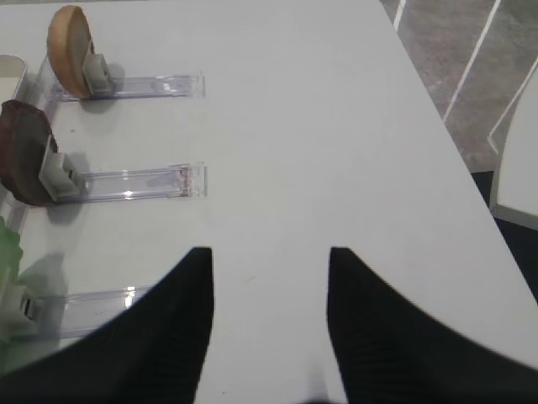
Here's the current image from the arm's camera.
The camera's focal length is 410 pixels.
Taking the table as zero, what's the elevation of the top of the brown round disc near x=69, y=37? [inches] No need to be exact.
about 4 inches
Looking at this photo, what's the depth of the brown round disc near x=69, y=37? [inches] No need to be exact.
about 16 inches
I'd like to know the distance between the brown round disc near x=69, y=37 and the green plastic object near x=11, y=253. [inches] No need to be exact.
about 9 inches
